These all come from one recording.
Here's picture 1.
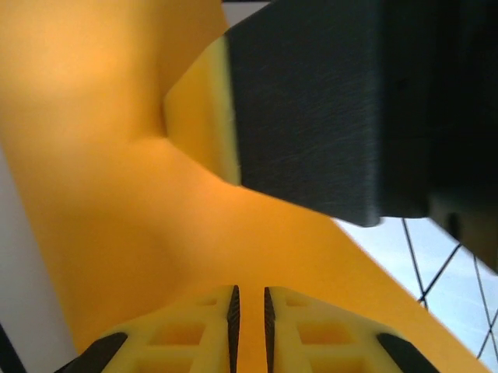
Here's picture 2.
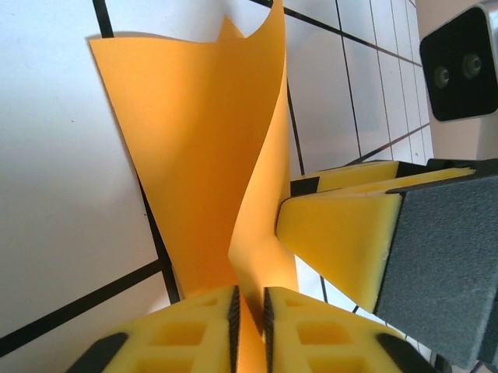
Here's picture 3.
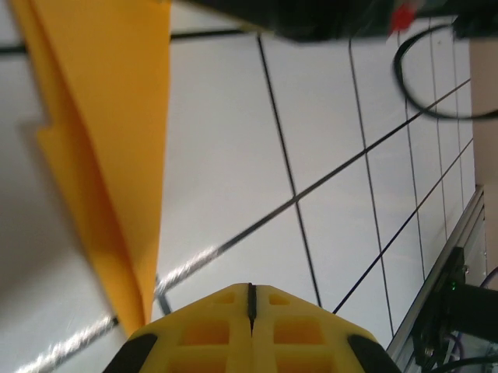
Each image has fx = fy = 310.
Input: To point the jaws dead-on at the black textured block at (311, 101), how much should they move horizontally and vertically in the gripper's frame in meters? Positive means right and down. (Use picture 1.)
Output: [0.012, -0.060]
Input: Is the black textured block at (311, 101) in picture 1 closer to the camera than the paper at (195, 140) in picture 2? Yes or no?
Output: Yes.
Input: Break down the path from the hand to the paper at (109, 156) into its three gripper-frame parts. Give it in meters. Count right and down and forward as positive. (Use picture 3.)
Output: [-0.053, -0.032, 0.038]
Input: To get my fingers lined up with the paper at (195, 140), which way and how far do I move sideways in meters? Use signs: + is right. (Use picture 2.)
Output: -0.021
